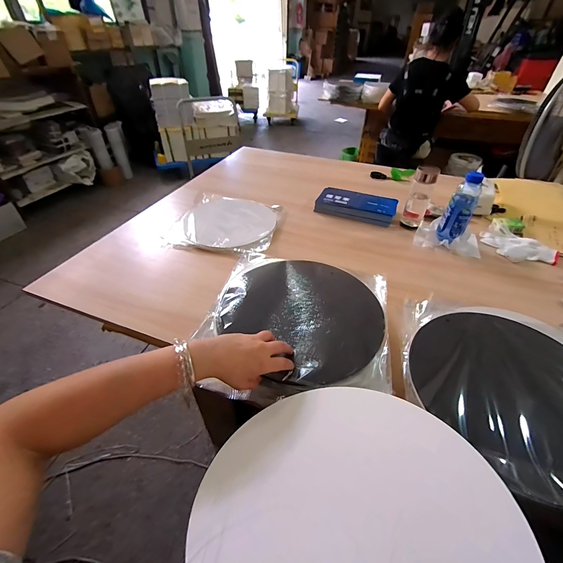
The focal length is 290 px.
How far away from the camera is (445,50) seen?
1.78m

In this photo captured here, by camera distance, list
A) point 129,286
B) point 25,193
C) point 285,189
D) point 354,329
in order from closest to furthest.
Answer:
1. point 354,329
2. point 129,286
3. point 285,189
4. point 25,193

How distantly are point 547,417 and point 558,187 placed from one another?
1.11 m

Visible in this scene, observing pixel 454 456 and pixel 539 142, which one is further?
pixel 539 142

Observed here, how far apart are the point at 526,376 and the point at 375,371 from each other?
251 mm

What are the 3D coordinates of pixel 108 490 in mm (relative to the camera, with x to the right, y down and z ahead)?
(-610, 738, 1029)

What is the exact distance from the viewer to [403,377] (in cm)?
46.0

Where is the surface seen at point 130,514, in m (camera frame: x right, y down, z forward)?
(-0.511, 0.788, 0.982)

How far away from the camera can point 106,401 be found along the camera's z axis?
0.31 m

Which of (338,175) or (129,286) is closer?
(129,286)

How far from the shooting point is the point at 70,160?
7.457ft

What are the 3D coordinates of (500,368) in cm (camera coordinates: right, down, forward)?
(36.2, 14.4, 48.1)

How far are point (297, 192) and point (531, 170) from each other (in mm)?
1087

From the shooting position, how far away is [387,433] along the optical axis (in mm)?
355

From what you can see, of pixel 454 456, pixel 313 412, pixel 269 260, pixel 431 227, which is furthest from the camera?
pixel 431 227

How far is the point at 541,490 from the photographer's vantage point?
0.34 m

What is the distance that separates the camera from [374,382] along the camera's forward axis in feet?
1.45

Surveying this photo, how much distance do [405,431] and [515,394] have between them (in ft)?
0.75

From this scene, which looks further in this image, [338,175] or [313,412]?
[338,175]

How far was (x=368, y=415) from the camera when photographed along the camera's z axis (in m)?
0.38

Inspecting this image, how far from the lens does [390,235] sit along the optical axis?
2.983ft

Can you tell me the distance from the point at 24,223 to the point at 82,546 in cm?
203.2

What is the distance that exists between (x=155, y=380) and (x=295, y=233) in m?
0.64
